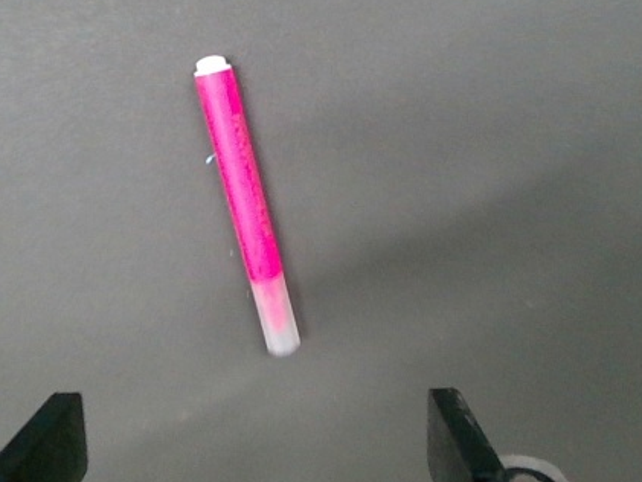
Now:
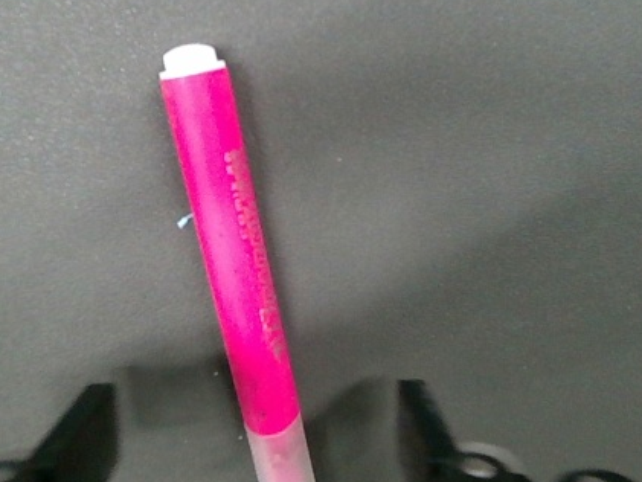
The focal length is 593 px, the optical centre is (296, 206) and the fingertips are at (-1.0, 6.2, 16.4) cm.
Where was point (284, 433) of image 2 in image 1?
[272, 282]
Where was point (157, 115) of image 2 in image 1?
[193, 97]
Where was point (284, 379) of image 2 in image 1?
[273, 248]
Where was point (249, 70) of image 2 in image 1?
[244, 69]
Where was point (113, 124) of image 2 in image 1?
[167, 103]
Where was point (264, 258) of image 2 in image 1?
[257, 176]
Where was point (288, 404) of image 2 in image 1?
[275, 263]
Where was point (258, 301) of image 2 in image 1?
[254, 201]
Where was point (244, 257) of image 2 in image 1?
[245, 174]
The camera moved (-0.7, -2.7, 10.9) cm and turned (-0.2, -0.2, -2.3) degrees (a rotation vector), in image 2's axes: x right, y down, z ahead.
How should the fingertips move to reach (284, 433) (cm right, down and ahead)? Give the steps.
In image 1: (272, 282)
Lens distortion: small
With the camera's turn undone = (272, 282) rotated by (0.2, 0.2, 2.3) degrees = (271, 279)
Parallax in y = 279 − 433 = -154 px
Pixels from centre = 279 − 206 = 73 px
Depth = (focal length × move down − pixels from centre × move ahead) ÷ parallax = (593 × (-2.7) − 73 × 10.9) ÷ (-154) = (-1601.1 − 795.7) ÷ (-154) = -2396.8 ÷ (-154) = 15.6 cm
Right of the camera = (x − centre x) × depth ÷ focal length = (284 − 296) × 15.6 ÷ 593 = -0.3 cm
Down from the camera = (y − centre y) × depth ÷ focal length = (433 − 206) × 15.6 ÷ 593 = 6.0 cm
Offset = (right, down, depth) − fingertips = (-0.3, 6.0, 15.6) − (-1.0, 6.2, 16.4) = (0.7, -0.2, -0.8) cm
Between the fingers? yes
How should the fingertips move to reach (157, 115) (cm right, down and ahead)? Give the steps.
In image 1: (193, 97)
Lens distortion: small
With the camera's turn undone = (193, 97) rotated by (0.2, 0.2, 2.3) degrees = (200, 91)
Parallax in x = 200 − 157 = 43 px
Pixels from centre = 200 − 296 = -96 px
Depth = (focal length × move right − pixels from centre × move ahead) ÷ parallax = (593 × (-0.7) − (-96) × 10.9) ÷ 43 = (-415.1 − (-1046.4)) ÷ 43 = 631.3 ÷ 43 = 14.7 cm
Right of the camera = (x − centre x) × depth ÷ focal length = (157 − 296) × 14.7 ÷ 593 = -3.4 cm
Down from the camera = (y − centre y) × depth ÷ focal length = (115 − 206) × 14.7 ÷ 593 = -2.3 cm
Offset = (right, down, depth) − fingertips = (-3.4, -2.3, 14.7) − (-1.0, 6.2, 16.4) = (-2.4, -8.5, -1.7) cm
Between the fingers? no
